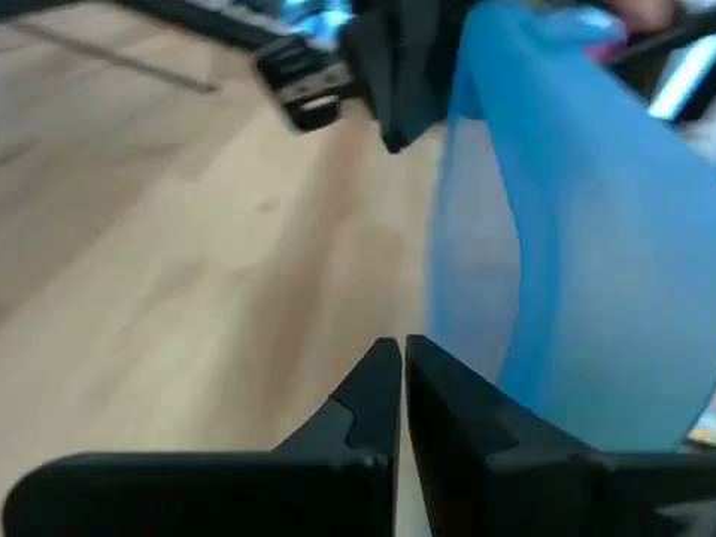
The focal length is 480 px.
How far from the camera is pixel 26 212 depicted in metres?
0.267

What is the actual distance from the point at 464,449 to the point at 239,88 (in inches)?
19.71

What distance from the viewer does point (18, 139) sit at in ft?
1.038

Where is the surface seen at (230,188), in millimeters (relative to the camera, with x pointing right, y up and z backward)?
(-92, 57, -348)

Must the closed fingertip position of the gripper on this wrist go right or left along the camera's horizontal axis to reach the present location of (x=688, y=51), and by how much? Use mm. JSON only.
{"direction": "right", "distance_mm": 371}

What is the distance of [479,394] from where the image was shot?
7.6cm

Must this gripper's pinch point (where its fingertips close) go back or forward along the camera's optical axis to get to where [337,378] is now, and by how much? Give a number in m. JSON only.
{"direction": "forward", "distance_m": 0.135}

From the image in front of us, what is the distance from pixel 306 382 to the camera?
237mm

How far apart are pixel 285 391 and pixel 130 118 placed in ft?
0.903

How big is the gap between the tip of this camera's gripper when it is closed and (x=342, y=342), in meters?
0.158

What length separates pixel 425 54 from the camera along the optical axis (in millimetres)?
227

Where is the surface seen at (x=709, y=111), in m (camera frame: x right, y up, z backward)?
(0.424, 0.190, -0.581)

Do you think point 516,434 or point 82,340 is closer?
point 516,434

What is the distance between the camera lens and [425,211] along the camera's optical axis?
0.414 metres

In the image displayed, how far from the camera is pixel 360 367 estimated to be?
88 millimetres

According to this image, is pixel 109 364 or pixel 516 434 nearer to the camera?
pixel 516 434

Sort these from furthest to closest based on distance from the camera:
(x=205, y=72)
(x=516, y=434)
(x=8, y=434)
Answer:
(x=205, y=72), (x=8, y=434), (x=516, y=434)

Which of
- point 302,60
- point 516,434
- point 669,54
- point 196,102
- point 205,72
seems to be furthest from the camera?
point 669,54

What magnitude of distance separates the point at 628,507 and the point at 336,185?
0.377m

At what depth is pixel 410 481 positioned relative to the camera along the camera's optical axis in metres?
0.212

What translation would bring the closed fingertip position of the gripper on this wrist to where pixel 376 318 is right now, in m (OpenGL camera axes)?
(0.001, -0.010, -0.180)

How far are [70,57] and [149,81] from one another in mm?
70

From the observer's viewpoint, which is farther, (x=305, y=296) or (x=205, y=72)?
(x=205, y=72)

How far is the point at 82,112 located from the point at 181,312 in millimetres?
221

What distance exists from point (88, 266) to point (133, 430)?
10.3 centimetres

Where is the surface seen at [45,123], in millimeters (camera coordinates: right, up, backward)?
(-222, 103, -340)

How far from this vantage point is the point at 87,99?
1.264 feet
